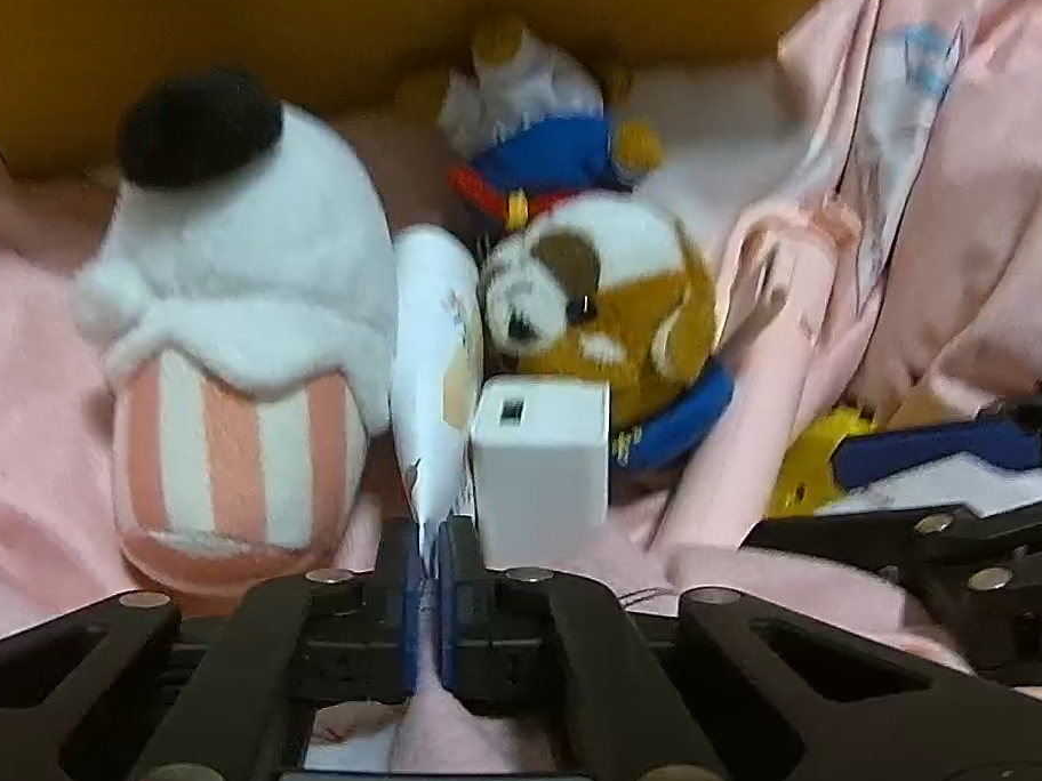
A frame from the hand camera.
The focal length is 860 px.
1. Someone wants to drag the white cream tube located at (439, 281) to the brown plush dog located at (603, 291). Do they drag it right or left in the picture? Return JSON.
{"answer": "right"}
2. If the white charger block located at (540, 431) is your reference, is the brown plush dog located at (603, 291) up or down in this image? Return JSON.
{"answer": "up"}
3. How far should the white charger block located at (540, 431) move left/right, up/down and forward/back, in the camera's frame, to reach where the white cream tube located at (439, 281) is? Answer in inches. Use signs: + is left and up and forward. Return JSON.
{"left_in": 1.0, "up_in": 1.5, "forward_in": 1.0}
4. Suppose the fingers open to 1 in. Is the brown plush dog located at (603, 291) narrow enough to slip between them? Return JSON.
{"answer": false}
